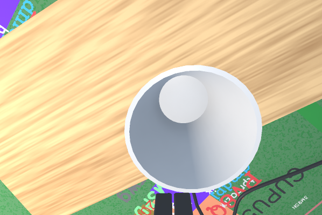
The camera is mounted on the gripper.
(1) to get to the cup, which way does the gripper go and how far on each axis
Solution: Right by 0.022 metres, up by 0.008 metres, forward by 0.093 metres
